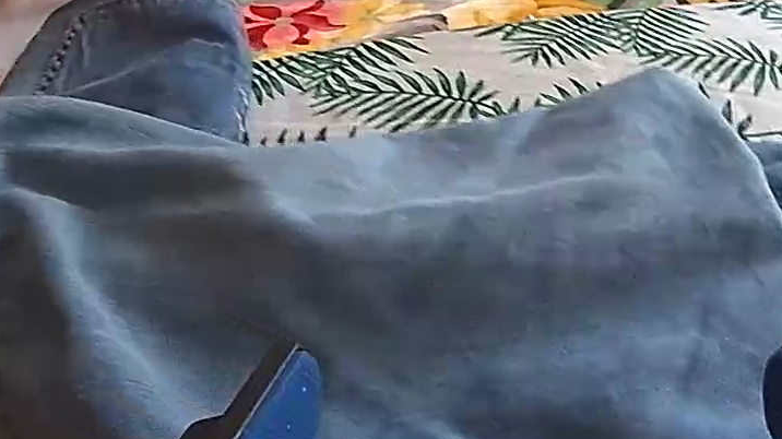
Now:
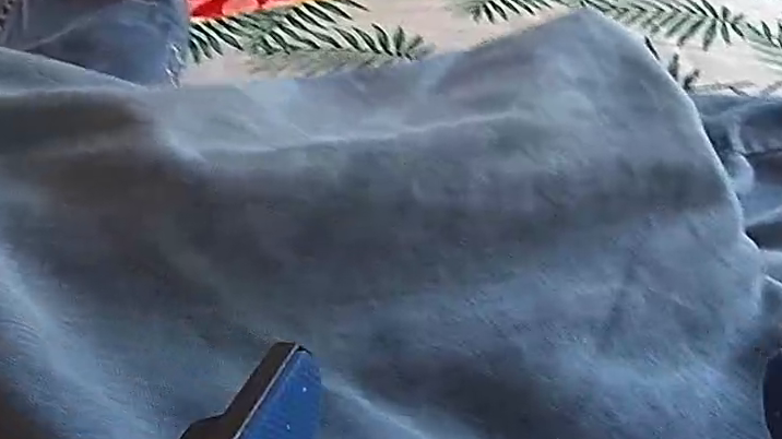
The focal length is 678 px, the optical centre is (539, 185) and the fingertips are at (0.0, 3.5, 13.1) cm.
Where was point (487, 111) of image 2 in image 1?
[574, 173]
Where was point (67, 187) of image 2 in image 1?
[171, 245]
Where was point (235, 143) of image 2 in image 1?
[340, 206]
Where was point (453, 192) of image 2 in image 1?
[544, 252]
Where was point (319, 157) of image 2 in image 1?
[419, 220]
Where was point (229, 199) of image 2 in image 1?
[337, 261]
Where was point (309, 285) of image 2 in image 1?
[409, 340]
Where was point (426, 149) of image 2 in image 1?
[517, 210]
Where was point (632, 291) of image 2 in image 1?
[708, 340]
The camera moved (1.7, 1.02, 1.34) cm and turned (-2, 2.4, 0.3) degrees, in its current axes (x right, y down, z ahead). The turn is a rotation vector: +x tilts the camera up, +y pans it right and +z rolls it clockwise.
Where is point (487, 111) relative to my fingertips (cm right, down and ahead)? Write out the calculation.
Same point in image 1: (574, 173)
Lens distortion: small
Without the rotation = (574, 173) rotated by (2, -2.4, -0.3) degrees = (545, 149)
Shift in x = 545 - 487 = 58 px
Pixels from centre = 545 - 539 = 6 px
Depth = (focal length * move right - pixels from centre * move ahead) / shift = (678 * 1.7 - 6 * 1.34) / 58 = (1152.6 - 8.04) / 58 = 1144.56 / 58 = 19.7 cm
Right of the camera = (x - centre x) * depth / focal length = (487 - 539) * 19.7 / 678 = -1.5 cm
Down from the camera = (y - centre y) * depth / focal length = (111 - 185) * 19.7 / 678 = -2.2 cm
From the fingertips = (right, down, depth) - fingertips = (-1.5, -2.2, 19.7) - (0.0, 3.5, 13.1) = (-1.5, -5.7, 6.6) cm
Would closing now pinch that exact spot? no
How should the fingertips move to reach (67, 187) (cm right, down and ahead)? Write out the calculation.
Same point in image 1: (171, 245)
Lens distortion: too large to triangulate
Estimated depth ~ 13.8 cm
Right of the camera ~ -11.7 cm
Down from the camera ~ 0.0 cm
From the fingertips = (right, down, depth) - fingertips = (-11.7, 0.0, 13.8) - (0.0, 3.5, 13.1) = (-11.7, -3.5, 0.7) cm
Would closing now pinch that exact spot? no
